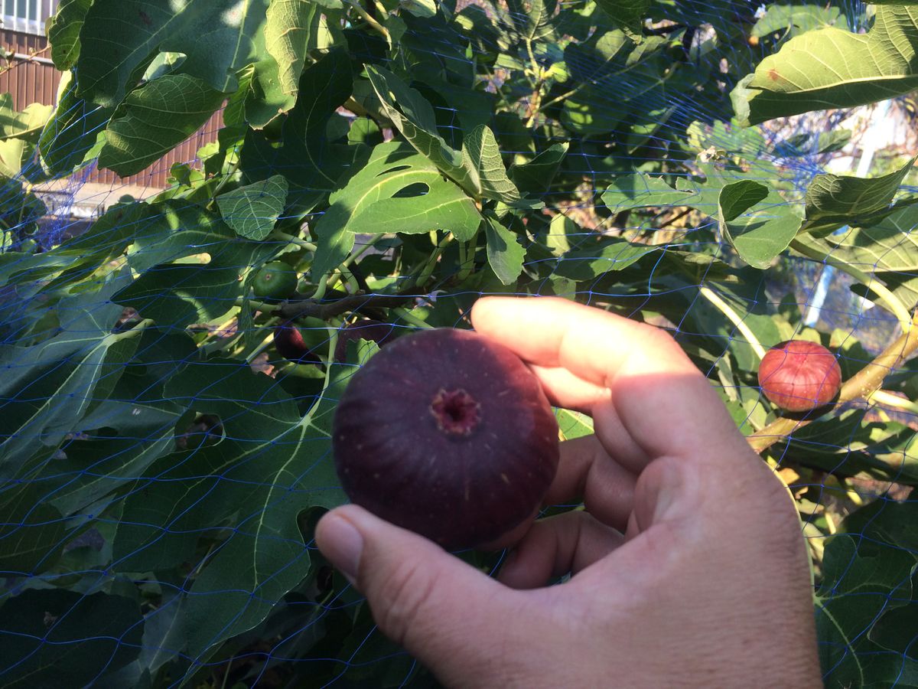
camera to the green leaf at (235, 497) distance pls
41.0 cm.

